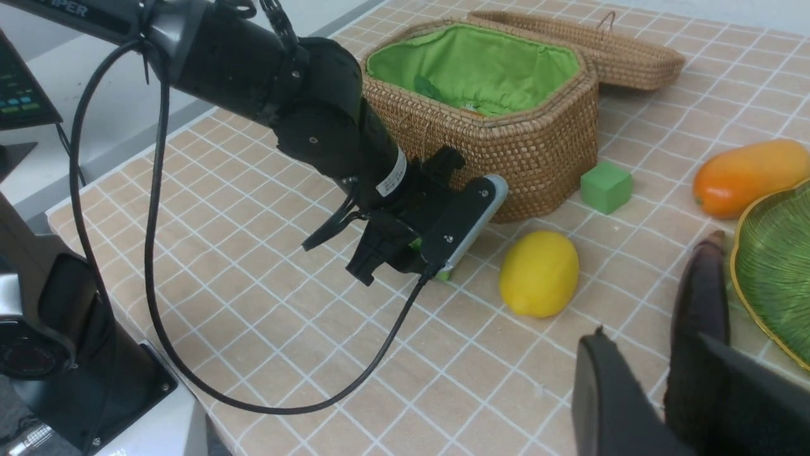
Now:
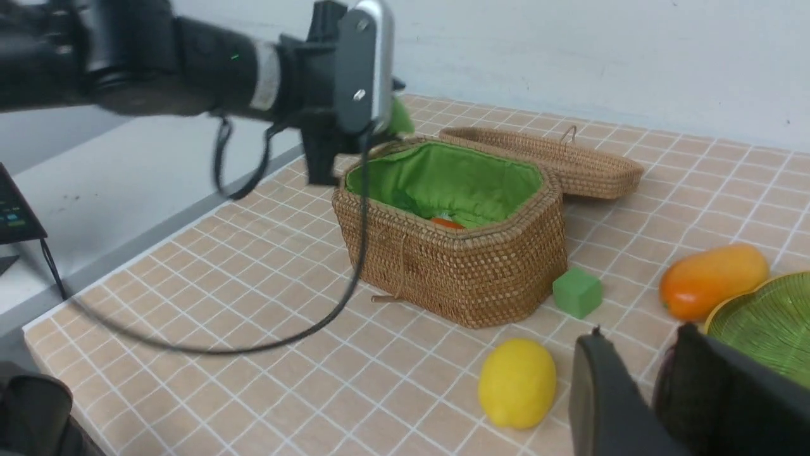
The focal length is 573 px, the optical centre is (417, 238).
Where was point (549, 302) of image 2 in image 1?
[575, 197]
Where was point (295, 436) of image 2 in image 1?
[317, 318]
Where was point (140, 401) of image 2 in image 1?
[163, 284]
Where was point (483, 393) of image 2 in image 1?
[504, 283]
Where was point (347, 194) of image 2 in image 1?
[368, 79]
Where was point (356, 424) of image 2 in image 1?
[376, 309]
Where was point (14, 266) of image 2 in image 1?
[34, 152]
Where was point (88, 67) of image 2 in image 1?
moved
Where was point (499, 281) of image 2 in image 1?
[525, 173]
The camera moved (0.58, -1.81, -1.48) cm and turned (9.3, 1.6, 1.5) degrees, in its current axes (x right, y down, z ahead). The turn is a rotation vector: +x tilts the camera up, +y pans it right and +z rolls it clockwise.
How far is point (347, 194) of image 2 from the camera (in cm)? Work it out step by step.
Match in image 1: (368, 79)
Lens distortion: small
Without the rotation = (368, 79) rotated by (-9.3, -1.6, -1.5) degrees = (351, 177)
Shift in y = 177 - 194 = -17 px
Pixels from centre = 177 - 238 = -61 px
Depth = (focal length × move down - pixels from centre × move ahead) / shift = (573 × (-1.81) - (-61) × (-1.48)) / (-17) = (-1037.13 - 90.28) / (-17) = -1127.41 / (-17) = 66.3 cm
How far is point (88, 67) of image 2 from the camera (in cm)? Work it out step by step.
Match in image 1: it moved, so can't triangulate
Depth ≈ 31.8 cm
